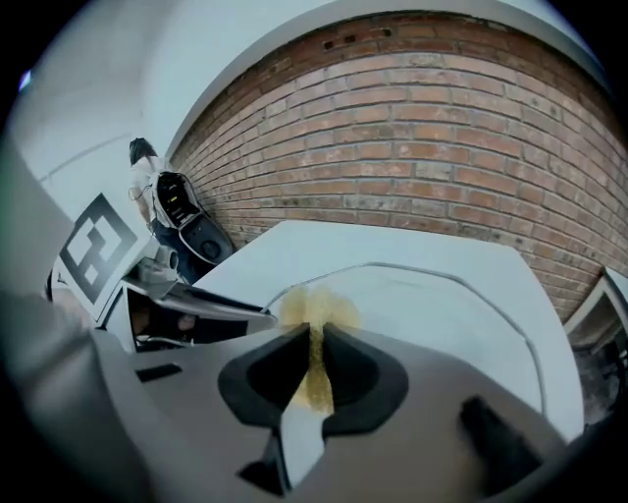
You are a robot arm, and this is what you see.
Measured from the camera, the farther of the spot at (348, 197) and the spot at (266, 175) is the spot at (266, 175).
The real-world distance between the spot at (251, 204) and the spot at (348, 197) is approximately 60.7 cm.
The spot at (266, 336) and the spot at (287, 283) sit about 21.4 cm from each other.
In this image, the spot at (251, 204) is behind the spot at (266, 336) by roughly 76.5 cm.
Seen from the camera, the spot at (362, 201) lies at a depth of 52.3 cm.
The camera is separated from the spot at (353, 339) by 7.8 cm.
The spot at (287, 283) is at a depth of 29.3 cm.
